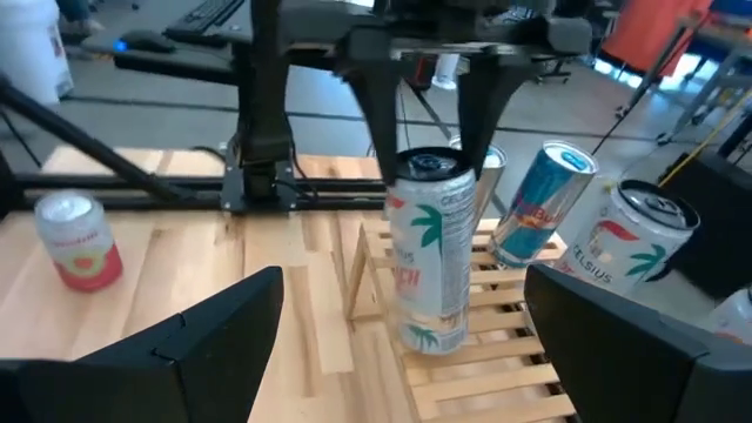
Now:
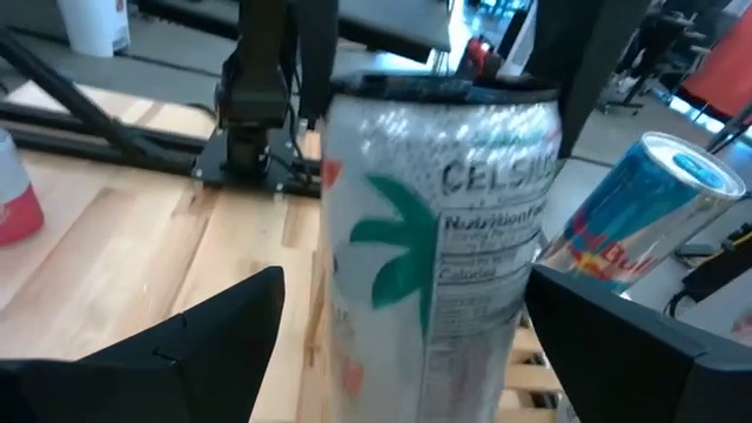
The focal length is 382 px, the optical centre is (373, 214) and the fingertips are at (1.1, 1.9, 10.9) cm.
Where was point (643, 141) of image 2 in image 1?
[543, 146]
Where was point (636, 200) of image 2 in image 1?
[544, 182]
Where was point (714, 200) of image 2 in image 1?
[583, 176]
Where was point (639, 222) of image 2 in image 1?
[548, 194]
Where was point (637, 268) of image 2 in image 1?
[554, 220]
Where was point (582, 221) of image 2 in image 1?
[519, 198]
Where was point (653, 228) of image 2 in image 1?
[557, 196]
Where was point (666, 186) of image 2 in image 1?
[557, 172]
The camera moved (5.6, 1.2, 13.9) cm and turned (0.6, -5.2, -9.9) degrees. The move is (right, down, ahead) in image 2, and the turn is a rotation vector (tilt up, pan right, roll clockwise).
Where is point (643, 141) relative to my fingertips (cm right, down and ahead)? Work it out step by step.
Same point in image 1: (543, 146)
Lens distortion: small
Without the rotation = (543, 146) rotated by (-0.6, 5.2, 9.9) degrees = (595, 182)
Parallax in x = 595 − 643 = -48 px
Pixels from centre = 595 − 373 = 222 px
Depth = (focal length × move right − pixels from centre × move ahead) / parallax = (382 × 5.6 − 222 × 13.9) / (-48) = (2139.2 − 3085.8) / (-48) = -946.6 / (-48) = 19.7 cm
Right of the camera ≈ 14.1 cm
Down from the camera ≈ -3.8 cm
From the fingertips = (right, down, depth) − fingertips = (14.1, -3.8, 19.7) − (1.1, 1.9, 10.9) = (13.0, -5.7, 8.8) cm
If I closed now, would that point be between the fingertips? no
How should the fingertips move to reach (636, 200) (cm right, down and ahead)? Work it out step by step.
Same point in image 1: (544, 182)
Lens distortion: small
Without the rotation = (544, 182) rotated by (-0.6, 5.2, 9.9) degrees = (590, 219)
Parallax in x = 590 − 636 = -46 px
Pixels from centre = 590 − 373 = 217 px
Depth = (focal length × move right − pixels from centre × move ahead) / parallax = (382 × 5.6 − 217 × 13.9) / (-46) = (2139.2 − 3016.3) / (-46) = -877.1 / (-46) = 19.1 cm
Right of the camera ≈ 13.3 cm
Down from the camera ≈ -0.7 cm
From the fingertips = (right, down, depth) − fingertips = (13.3, -0.7, 19.1) − (1.1, 1.9, 10.9) = (12.2, -2.6, 8.2) cm
If I closed now, would that point be between the fingertips? no
